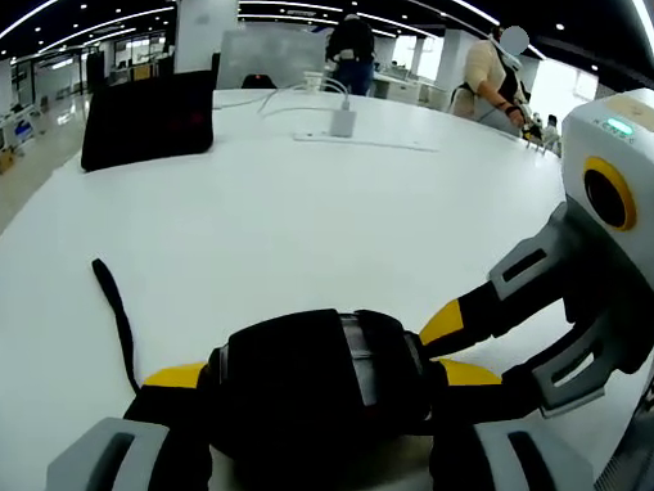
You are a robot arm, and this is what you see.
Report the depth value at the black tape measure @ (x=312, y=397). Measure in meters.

Maybe 0.066 m.

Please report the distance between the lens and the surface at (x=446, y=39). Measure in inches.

179.4 in.

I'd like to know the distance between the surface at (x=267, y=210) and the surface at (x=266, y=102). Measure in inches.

That's roughly 22.4 in.

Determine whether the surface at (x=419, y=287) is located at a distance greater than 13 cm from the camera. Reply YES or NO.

YES

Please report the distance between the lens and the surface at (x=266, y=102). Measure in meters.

0.691 m.

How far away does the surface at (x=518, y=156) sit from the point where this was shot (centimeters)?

Somewhere near 77.1 cm.

